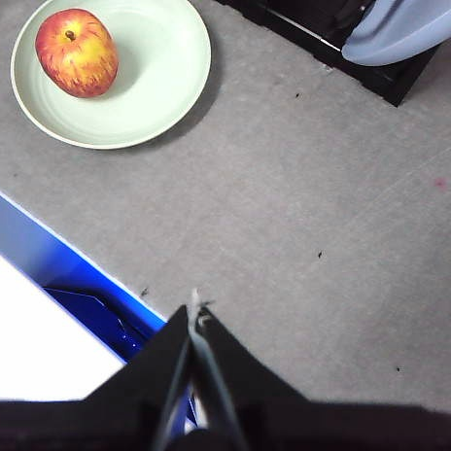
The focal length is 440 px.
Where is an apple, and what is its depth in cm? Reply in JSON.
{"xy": [75, 52], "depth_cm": 38.8}
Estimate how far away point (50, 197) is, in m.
0.423
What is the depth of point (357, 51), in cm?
40.0
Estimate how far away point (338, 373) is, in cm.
37.1
